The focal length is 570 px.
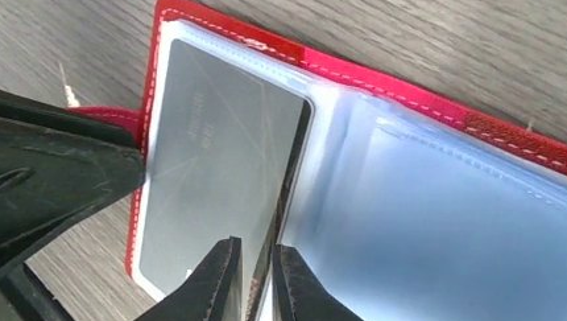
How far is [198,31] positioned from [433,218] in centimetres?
8.5

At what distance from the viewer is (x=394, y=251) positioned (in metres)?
0.13

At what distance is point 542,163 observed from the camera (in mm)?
116

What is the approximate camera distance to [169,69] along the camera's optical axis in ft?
0.57

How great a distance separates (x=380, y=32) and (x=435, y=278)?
58 millimetres

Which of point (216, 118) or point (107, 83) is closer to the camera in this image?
point (216, 118)

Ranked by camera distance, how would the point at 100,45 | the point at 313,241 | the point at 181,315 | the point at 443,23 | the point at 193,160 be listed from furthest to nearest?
the point at 100,45 > the point at 193,160 > the point at 313,241 > the point at 443,23 > the point at 181,315

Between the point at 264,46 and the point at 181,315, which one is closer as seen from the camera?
the point at 181,315

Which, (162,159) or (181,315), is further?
(162,159)

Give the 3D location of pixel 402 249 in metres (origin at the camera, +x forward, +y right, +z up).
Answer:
(0.133, 0.028, -0.021)

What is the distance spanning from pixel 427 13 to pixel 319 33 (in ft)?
0.09

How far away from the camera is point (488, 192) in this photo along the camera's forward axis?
120 millimetres

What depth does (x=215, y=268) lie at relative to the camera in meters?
0.12

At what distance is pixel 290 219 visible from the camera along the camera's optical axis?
6.02 inches

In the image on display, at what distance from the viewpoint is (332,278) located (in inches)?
5.75

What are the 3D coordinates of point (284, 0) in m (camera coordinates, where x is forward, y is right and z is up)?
(0.150, 0.000, 0.041)

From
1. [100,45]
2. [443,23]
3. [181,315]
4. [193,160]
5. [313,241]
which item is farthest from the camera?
[100,45]

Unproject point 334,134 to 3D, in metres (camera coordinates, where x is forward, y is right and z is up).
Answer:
(0.142, 0.012, 0.006)

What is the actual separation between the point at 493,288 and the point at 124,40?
0.456 feet

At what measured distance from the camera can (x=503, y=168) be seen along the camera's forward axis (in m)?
0.12

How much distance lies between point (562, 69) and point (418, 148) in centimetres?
3.2

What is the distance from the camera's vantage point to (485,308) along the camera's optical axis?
123 millimetres

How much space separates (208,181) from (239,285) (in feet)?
0.11
